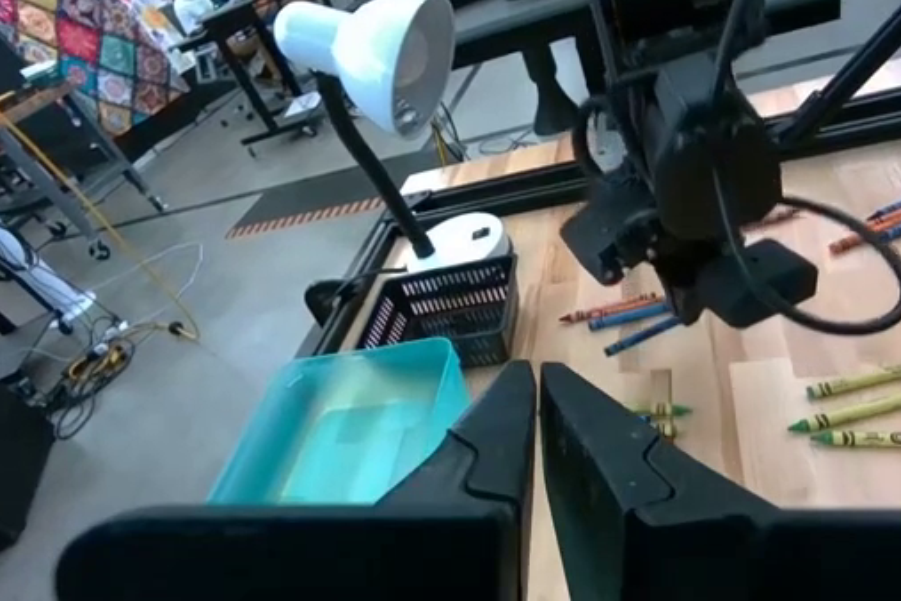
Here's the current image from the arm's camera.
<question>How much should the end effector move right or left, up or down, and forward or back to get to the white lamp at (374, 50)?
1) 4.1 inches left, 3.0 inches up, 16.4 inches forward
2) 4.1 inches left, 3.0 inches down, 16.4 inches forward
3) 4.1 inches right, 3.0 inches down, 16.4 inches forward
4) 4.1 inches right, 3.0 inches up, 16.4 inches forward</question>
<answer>1</answer>
